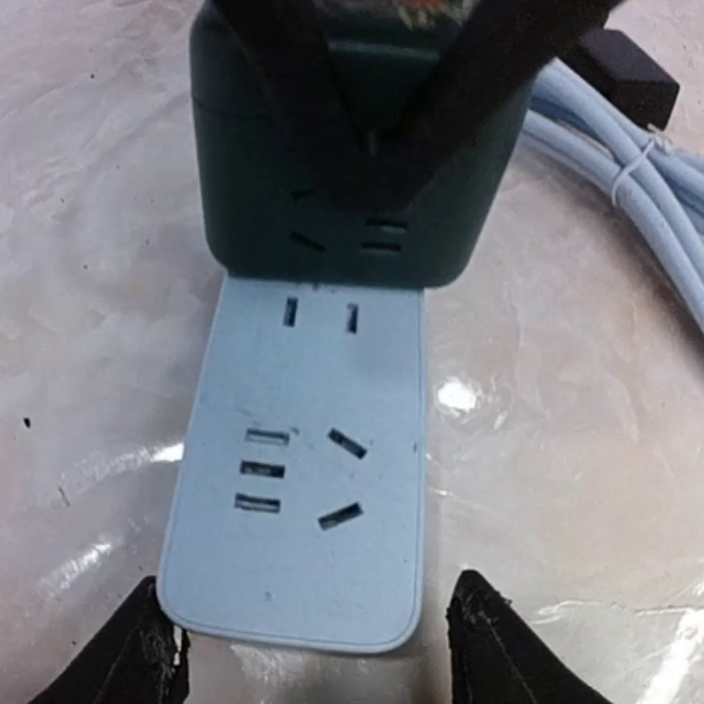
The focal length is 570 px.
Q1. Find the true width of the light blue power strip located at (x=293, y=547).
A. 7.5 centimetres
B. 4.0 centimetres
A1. B.

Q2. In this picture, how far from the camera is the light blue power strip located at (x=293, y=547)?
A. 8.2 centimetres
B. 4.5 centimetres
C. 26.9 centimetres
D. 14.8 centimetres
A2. A.

